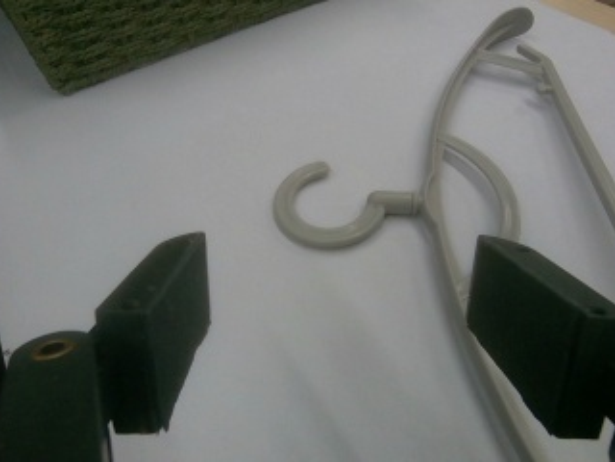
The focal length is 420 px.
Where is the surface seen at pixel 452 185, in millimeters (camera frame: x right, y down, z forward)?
(87, -27, 252)

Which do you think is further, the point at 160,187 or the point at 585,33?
the point at 585,33

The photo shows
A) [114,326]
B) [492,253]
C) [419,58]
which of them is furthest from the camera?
[419,58]

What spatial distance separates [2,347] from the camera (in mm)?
197

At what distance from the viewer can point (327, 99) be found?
12.10 inches

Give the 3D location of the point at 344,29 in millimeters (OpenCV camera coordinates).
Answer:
(33, -179, 371)

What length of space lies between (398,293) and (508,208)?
0.082 m

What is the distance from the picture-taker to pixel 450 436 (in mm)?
167

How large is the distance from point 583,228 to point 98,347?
9.78 inches

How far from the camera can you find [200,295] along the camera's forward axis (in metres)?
0.095

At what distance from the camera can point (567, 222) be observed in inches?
9.20

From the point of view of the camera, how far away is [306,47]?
35.4cm

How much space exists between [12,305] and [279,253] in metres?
0.138

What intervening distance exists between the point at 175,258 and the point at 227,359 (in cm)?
11.5

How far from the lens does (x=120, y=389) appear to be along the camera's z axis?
0.229ft

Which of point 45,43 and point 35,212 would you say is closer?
point 35,212

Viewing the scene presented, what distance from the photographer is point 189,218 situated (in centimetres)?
24.0
